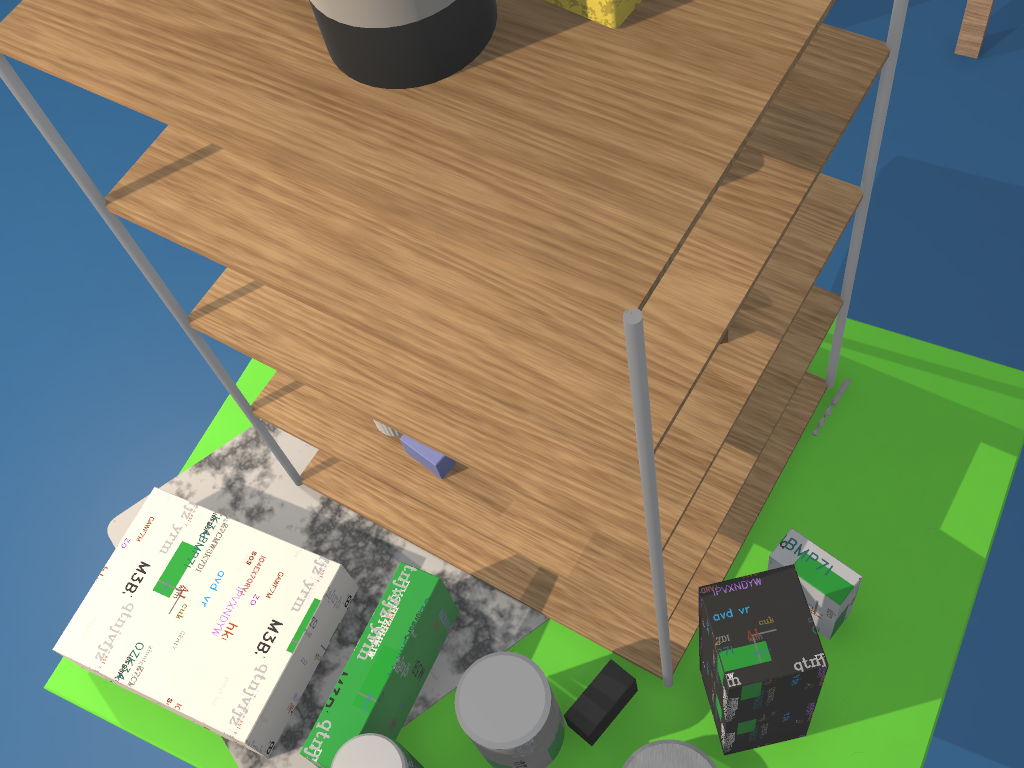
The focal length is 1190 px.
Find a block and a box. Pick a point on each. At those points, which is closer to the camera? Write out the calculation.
Block: at (428, 457), depth ≈ 92.9 cm
Box: at (759, 658), depth ≈ 79.0 cm
Compare the depths: 79.0 < 92.9
Closer to the camera: box
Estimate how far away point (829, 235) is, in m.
0.839
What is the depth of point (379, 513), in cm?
109.9
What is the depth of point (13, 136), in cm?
255.0
